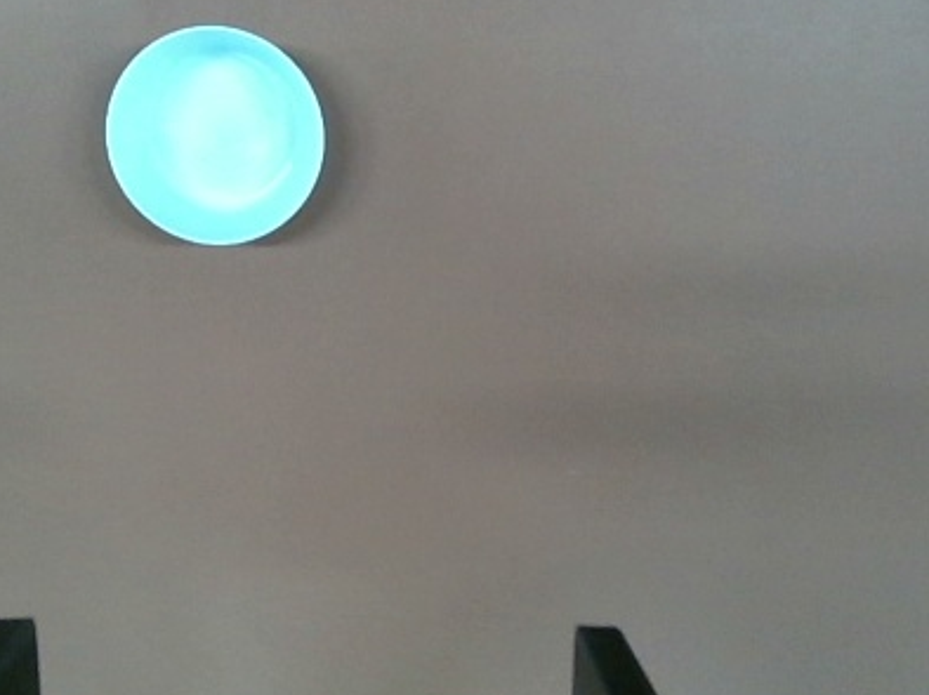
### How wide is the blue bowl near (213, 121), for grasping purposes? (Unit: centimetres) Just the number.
12

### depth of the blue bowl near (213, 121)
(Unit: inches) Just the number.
21

